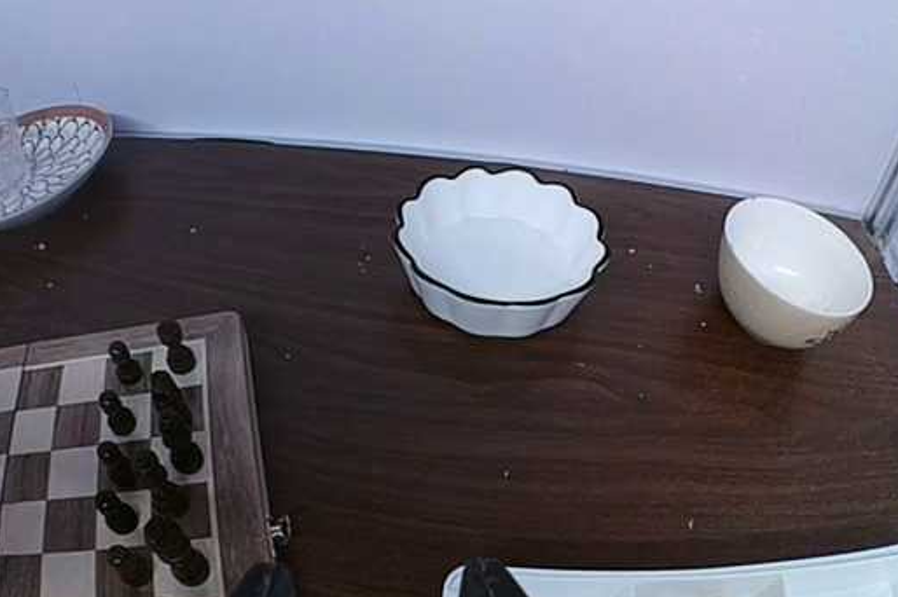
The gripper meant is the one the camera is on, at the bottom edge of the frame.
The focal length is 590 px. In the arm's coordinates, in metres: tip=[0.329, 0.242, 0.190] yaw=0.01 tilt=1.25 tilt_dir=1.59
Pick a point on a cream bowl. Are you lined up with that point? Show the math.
Cream bowl: at (795, 276)
Where the gripper would land, going straight down: below the picture
Offset right in the picture ≈ 0.304 m
Offset up in the picture ≈ 0.230 m
Picture right, in the arm's axes = (cos(yaw), sin(yaw)) = (cos(0.01), sin(0.01)) = (1.000, 0.010)
Picture up, in the arm's axes = (-sin(yaw), cos(yaw)) = (-0.010, 1.000)
Move = offset right × picture right + offset up × picture up = 0.304 × (1.000, 0.010) + 0.230 × (-0.010, 1.000) = (0.302, 0.233) m
Goal = tip + move = (0.329, 0.242) + (0.302, 0.233) = (0.631, 0.475) m
Length of the move = √(0.302² + 0.233²) = 0.381 m
Lined up (within 0.02 m)? 0.381 ≥ 0.02, so no
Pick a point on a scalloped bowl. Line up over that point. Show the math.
Scalloped bowl: at (500, 250)
Where the gripper would land, going straight down: below the picture
Offset right in the picture ≈ 0.084 m
Offset up in the picture ≈ 0.285 m
Picture right, in the arm's axes = (cos(yaw), sin(yaw)) = (cos(0.01), sin(0.01)) = (1.000, 0.010)
Picture up, in the arm's axes = (-sin(yaw), cos(yaw)) = (-0.010, 1.000)
Move = offset right × picture right + offset up × picture up = 0.084 × (1.000, 0.010) + 0.285 × (-0.010, 1.000) = (0.081, 0.286) m
Goal = tip + move = (0.329, 0.242) + (0.081, 0.286) = (0.410, 0.528) m
Length of the move = √(0.081² + 0.286²) = 0.297 m
Lined up before the move (within 0.02 m)? 0.297 ≥ 0.02, so no
